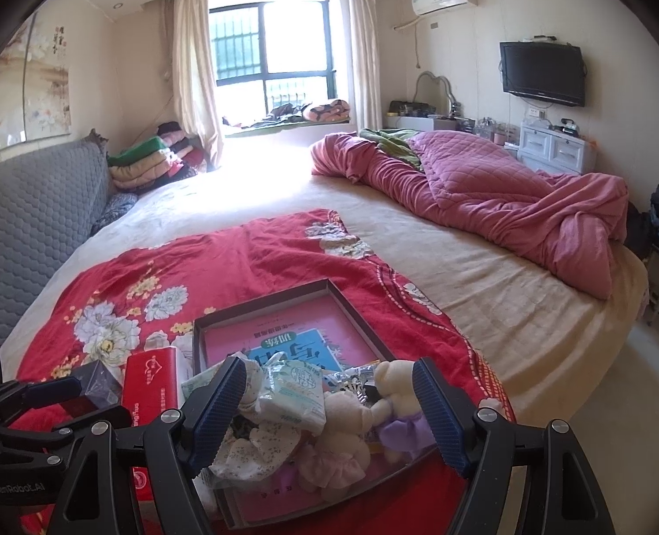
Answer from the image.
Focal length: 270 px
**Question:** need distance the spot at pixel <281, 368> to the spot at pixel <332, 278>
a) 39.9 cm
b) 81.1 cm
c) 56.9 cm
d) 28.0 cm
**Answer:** d) 28.0 cm

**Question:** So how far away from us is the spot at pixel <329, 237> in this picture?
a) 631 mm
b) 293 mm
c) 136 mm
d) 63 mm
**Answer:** a) 631 mm

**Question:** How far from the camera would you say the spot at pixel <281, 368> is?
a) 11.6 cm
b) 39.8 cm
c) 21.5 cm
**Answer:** c) 21.5 cm

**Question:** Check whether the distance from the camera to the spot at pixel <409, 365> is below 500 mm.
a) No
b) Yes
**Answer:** b) Yes

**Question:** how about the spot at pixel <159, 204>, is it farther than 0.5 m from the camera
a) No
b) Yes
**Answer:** b) Yes

